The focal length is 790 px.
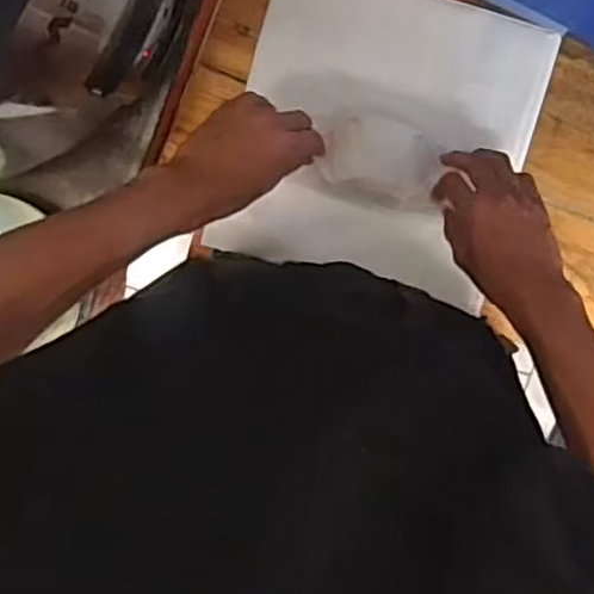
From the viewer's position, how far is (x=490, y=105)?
26.56 inches

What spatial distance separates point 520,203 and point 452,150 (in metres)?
0.085

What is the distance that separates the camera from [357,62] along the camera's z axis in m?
0.664

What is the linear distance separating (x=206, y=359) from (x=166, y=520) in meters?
0.112

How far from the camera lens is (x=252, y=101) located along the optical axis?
622mm

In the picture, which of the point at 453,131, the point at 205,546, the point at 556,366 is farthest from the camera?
the point at 453,131

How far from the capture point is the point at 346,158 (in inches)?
26.26

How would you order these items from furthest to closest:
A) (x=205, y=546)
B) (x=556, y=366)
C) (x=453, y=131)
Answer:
(x=453, y=131), (x=205, y=546), (x=556, y=366)

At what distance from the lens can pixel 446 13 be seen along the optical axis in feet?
2.139

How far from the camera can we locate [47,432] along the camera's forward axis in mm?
568

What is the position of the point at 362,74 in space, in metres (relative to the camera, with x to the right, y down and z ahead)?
(0.056, -0.193, 0.664)

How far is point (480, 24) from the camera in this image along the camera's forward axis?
658 mm

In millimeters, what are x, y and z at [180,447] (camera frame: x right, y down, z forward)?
(-81, 104, 608)

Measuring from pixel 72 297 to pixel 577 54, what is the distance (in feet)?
1.571

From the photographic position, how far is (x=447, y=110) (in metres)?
0.669

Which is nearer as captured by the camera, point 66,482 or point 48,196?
point 66,482

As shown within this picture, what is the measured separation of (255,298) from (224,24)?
24.9 cm

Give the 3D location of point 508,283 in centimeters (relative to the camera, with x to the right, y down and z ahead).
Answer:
(16.0, -1.1, 59.0)

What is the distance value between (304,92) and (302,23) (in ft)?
0.202

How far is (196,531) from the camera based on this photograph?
1.987 feet

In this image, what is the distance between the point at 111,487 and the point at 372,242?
28.7 centimetres

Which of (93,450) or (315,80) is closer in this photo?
(93,450)

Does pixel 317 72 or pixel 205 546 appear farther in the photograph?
pixel 317 72
